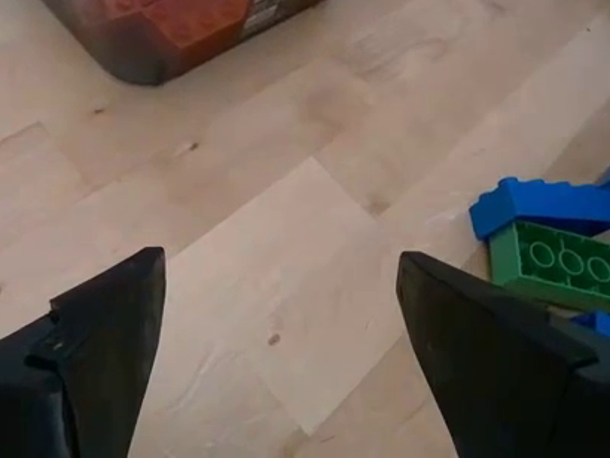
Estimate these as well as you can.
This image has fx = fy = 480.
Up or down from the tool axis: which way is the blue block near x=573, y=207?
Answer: down
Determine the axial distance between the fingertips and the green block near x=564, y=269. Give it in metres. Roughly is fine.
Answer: approximately 0.12 metres
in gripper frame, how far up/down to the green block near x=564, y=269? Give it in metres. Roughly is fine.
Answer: 0.06 metres down
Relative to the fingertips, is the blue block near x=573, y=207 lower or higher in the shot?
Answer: higher
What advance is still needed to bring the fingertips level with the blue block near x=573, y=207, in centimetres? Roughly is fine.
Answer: approximately 13 centimetres
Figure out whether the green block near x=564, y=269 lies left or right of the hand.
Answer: right
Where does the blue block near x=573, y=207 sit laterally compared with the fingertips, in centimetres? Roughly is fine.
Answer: 16 centimetres to the right
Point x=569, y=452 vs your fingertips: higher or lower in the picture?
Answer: lower
